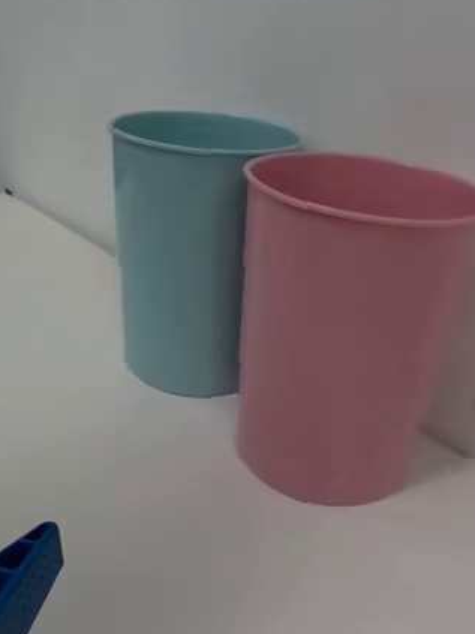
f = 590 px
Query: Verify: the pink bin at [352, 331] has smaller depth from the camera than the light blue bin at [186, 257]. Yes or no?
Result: Yes.
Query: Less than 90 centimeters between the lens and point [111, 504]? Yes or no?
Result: Yes.
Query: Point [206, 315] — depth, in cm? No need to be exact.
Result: 51 centimeters.
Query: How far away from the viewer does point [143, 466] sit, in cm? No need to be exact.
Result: 46 centimeters.
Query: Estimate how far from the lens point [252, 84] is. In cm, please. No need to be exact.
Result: 57 centimeters.
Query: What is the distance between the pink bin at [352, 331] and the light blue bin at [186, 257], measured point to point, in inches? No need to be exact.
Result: 7 inches.
